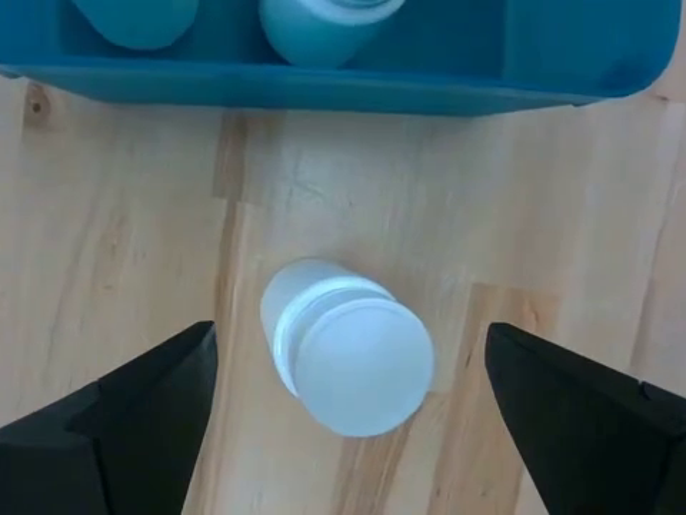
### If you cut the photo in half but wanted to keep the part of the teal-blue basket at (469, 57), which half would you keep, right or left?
right

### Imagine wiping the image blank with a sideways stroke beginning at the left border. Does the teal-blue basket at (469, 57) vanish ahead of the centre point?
no

